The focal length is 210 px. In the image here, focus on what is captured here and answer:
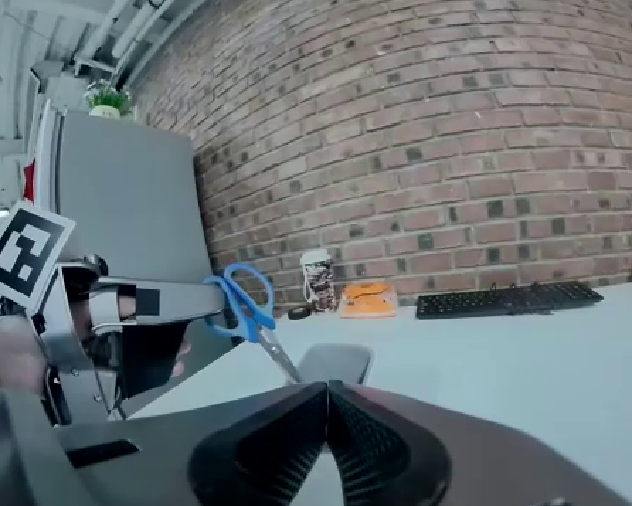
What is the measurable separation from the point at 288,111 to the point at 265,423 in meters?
0.78

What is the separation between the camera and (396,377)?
0.28 metres

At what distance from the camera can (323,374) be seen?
0.742 feet

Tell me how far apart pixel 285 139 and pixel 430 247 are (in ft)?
1.79

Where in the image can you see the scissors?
(245, 313)

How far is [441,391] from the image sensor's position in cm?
22.1

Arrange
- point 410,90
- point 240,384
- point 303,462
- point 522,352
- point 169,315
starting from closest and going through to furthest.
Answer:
point 303,462 < point 169,315 < point 522,352 < point 240,384 < point 410,90

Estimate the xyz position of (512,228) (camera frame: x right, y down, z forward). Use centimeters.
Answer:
(48.5, -7.3, 41.7)

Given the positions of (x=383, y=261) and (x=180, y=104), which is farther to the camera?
(x=180, y=104)

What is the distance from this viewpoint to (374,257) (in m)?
0.58

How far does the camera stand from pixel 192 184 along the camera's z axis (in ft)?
2.51

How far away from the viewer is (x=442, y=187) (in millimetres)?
484

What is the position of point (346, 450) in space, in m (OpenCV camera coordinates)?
(0.013, 0.091, 0.075)

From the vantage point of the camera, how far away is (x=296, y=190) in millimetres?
665

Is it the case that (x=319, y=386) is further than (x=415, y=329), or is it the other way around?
(x=415, y=329)

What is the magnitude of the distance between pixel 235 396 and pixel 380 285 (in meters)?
0.42

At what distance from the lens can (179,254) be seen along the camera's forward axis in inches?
26.78

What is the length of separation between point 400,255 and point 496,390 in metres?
0.40

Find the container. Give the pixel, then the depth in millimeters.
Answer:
(337,364), 234 millimeters
